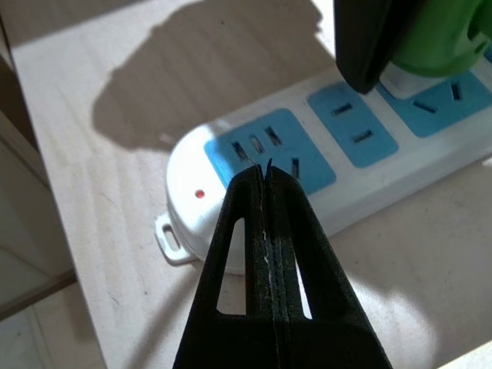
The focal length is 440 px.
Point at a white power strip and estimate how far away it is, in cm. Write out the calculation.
Pixel: (365, 188)
Edge pixels: (302, 82), (362, 218)
Span in pixels = √((362 − 302)² + (218 − 82)²) = 149 px
Actual span ≈ 5.4 cm
Distance = focal length × actual span ÷ span in pixels = 440 × 5.4 ÷ 149 = 15.9 cm
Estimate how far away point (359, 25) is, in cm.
12.7
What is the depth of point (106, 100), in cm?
19.7
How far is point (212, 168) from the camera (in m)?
0.150
